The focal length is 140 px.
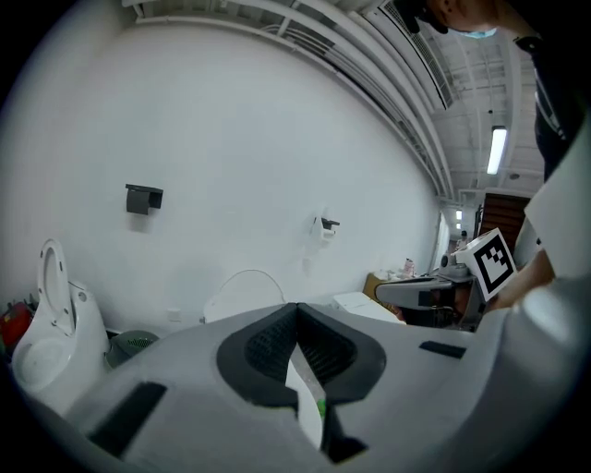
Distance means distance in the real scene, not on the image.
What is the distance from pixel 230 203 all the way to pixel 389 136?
79.94 inches

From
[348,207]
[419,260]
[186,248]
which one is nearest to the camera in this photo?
[186,248]

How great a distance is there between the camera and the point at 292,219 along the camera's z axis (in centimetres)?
94.6

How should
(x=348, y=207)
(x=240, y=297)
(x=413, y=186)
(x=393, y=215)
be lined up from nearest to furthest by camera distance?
(x=240, y=297), (x=348, y=207), (x=393, y=215), (x=413, y=186)

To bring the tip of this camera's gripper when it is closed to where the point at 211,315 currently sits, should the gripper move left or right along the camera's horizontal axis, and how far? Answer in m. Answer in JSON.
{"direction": "left", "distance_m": 0.339}

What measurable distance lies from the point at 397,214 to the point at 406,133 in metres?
1.26

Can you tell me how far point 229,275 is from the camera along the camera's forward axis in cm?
80.9

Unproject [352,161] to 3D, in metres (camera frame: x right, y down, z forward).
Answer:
(0.517, -0.671, 1.123)

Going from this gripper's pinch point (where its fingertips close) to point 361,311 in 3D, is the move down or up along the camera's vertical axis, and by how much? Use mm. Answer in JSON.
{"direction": "down", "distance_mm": 548}

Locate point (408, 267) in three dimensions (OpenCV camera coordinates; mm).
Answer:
(1382, 392, 1401)

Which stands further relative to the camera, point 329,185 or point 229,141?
point 329,185

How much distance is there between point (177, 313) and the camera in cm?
67.5

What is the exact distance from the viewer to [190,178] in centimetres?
62.5

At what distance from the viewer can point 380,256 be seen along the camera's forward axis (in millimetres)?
1585

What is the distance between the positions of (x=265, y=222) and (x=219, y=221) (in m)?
0.28

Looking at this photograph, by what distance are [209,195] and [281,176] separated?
45.2 cm

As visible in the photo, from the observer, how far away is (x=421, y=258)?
2625 mm

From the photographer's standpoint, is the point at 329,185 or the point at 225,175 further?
the point at 329,185

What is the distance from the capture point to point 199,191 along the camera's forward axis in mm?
659

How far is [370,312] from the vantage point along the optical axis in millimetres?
951

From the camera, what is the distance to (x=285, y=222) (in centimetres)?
92.8

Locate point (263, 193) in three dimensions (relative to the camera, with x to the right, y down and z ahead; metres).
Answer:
(-0.193, -0.258, 0.829)

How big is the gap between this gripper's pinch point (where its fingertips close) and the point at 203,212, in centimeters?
79.7

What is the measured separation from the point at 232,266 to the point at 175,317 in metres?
0.54

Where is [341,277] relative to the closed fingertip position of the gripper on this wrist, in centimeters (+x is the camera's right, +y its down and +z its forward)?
(44.0, 35.8, 117.4)

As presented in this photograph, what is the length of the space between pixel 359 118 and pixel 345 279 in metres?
1.66

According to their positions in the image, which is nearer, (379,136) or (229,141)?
(229,141)
